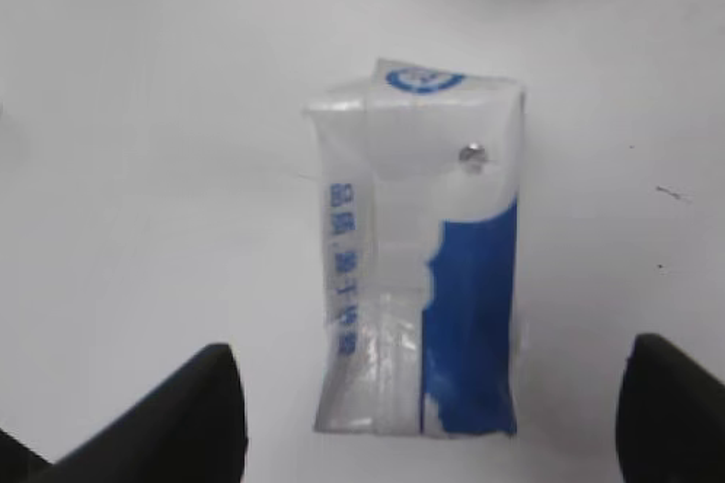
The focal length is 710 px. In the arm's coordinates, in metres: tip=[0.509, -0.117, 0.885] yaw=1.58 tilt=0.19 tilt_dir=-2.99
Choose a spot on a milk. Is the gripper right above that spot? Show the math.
Milk: pixel (417, 255)
Going straight down, the gripper lands at: (434, 399)
Offset right in the picture ≈ -0.003 m
Offset up in the picture ≈ 0.025 m
Picture right, in the arm's axes = (cos(yaw), sin(yaw)) = (cos(1.58), sin(1.58)) = (-0.009, 1.000)
Picture up, in the arm's axes = (-sin(yaw), cos(yaw)) = (-1.000, -0.009)
Move = offset right × picture right + offset up × picture up = -0.003 × (-0.009, 1.000) + 0.025 × (-1.000, -0.009) = (-0.025, -0.003) m
New position = tip + move = (0.509, -0.117) + (-0.025, -0.003) = (0.484, -0.120) m
Distance to move = √((-0.025)² + (-0.003)²) = 0.025 m
Lined up (within 0.02 m)? 0.025 ≥ 0.02, so no
